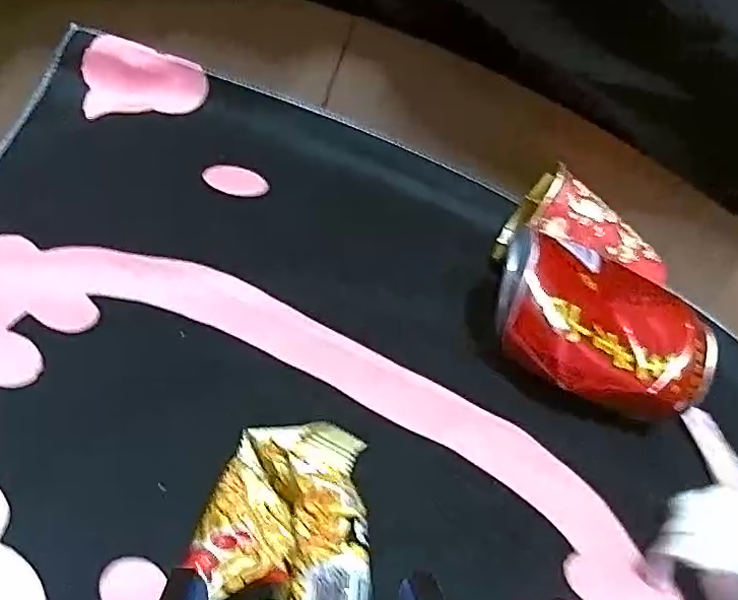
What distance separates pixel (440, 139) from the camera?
About 37.3 cm.
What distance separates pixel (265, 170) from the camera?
About 34.7 cm.
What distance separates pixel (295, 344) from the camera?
About 23.8 cm.
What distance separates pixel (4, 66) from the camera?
About 39.6 cm.
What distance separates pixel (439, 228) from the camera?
About 35.4 cm.
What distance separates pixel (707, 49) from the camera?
About 26.6 cm.
